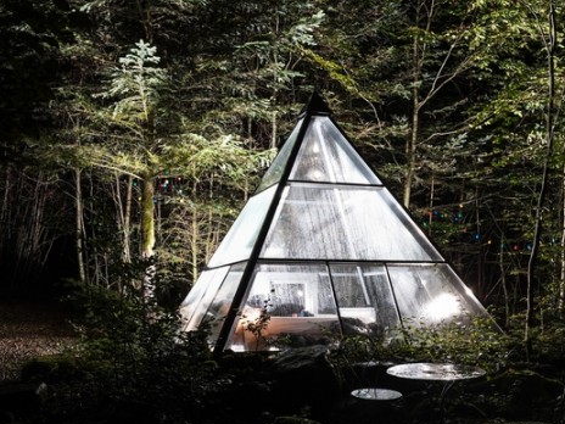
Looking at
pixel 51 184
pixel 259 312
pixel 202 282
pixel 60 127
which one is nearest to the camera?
pixel 259 312

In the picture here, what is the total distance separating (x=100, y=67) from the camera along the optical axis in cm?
1207

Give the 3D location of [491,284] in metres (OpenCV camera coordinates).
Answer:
(6.32, 2.20, 17.79)

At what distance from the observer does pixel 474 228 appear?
1761 cm

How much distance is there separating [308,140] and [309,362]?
3.80 metres

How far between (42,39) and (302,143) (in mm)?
6398

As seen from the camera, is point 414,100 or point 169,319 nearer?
point 169,319

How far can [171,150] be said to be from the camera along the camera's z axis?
11.2 meters

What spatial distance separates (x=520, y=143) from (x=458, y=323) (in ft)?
16.4

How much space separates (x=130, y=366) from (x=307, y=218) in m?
3.34

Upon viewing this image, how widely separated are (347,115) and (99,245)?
9.72 m

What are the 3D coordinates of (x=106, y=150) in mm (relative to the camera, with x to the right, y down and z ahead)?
(-3240, -1152, 11295)

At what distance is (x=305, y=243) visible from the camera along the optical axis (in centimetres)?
845

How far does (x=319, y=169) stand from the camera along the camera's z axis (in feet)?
29.6

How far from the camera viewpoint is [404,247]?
877 cm

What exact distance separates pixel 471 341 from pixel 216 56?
6744 millimetres

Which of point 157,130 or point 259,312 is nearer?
point 259,312

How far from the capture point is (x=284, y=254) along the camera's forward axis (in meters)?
8.32

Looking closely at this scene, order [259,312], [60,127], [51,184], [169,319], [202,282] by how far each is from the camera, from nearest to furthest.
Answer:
[169,319] → [259,312] → [202,282] → [60,127] → [51,184]

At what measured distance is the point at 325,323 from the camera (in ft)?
27.4

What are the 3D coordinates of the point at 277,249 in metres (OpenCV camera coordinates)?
(-0.07, 0.50, 8.31)

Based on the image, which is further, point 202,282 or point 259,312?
point 202,282

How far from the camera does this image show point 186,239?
15016mm
